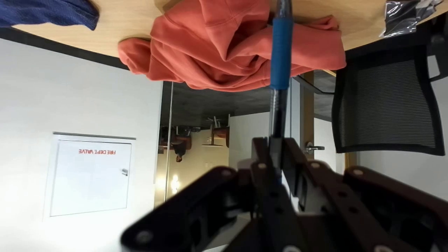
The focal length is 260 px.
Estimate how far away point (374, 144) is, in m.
1.31
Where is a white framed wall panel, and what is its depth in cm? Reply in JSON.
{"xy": [91, 181], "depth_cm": 277.4}
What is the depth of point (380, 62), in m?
1.30
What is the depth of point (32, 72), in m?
2.47
